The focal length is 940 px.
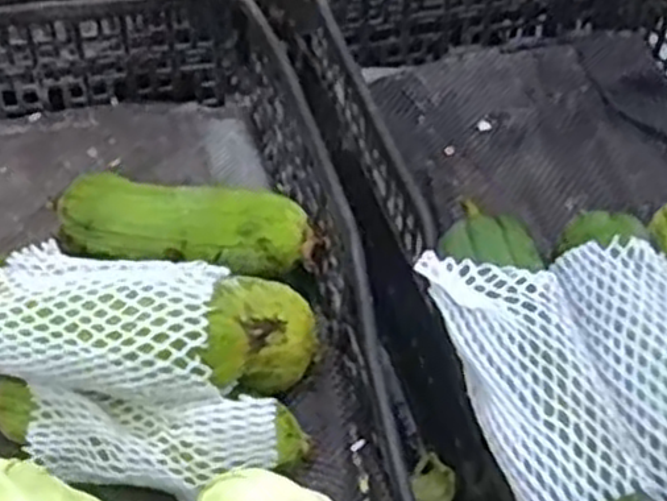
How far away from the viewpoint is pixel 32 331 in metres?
0.54

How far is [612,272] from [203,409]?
268 mm

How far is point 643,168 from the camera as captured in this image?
2.706ft

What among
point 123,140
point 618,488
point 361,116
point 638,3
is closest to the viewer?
point 618,488

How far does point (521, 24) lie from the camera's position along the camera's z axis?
1.00 meters

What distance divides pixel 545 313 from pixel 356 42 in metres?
0.50

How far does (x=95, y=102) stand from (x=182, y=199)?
283 millimetres

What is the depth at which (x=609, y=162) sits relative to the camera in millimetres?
830

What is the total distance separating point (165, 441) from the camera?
54.0 cm

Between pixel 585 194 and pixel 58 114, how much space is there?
49.6cm

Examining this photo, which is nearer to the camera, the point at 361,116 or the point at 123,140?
the point at 361,116

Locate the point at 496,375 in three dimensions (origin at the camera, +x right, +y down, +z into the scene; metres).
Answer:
(0.093, 0.072, 0.537)

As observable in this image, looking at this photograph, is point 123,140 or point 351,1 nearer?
point 123,140

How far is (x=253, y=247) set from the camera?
0.69m

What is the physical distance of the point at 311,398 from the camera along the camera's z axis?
0.64m

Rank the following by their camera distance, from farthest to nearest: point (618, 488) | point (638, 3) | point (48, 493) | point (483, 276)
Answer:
1. point (638, 3)
2. point (483, 276)
3. point (618, 488)
4. point (48, 493)

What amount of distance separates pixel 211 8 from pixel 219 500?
568mm

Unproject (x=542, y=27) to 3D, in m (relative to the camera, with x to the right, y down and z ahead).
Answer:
(0.212, -0.224, 1.006)

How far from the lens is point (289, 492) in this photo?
465mm

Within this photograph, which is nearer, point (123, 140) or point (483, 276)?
point (483, 276)

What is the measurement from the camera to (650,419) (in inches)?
20.71

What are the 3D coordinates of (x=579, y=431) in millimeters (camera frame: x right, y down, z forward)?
(132, 98, 505)

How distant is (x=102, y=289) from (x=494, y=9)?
602 millimetres
